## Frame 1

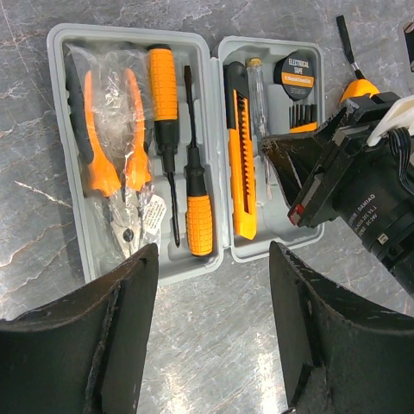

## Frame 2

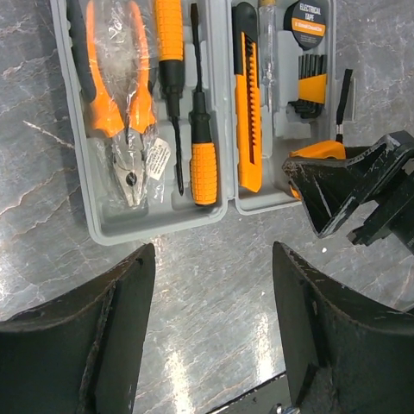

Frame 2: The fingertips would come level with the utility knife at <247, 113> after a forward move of 176 millimetres.
